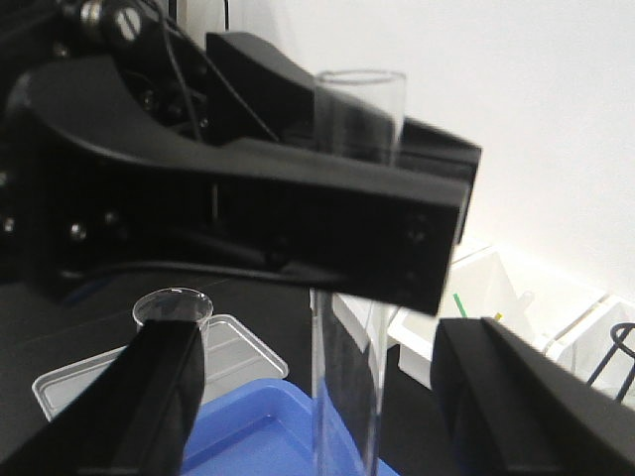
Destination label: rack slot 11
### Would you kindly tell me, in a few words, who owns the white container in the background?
Sorry, the photo can't show that.

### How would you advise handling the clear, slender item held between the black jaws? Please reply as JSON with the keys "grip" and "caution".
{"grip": "gentle but steady", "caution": "avoid squeezing hard or knocking it, as it may be fragile"}

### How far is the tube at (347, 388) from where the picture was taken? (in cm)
12.2 centimetres from the camera.

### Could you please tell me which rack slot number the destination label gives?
The destination label gives rack slot 11.

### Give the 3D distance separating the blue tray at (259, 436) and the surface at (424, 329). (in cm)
About 24.1 centimetres apart.

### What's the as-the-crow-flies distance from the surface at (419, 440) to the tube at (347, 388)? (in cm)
The distance is about 44.1 centimetres.

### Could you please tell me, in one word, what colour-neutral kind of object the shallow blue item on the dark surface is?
Tray

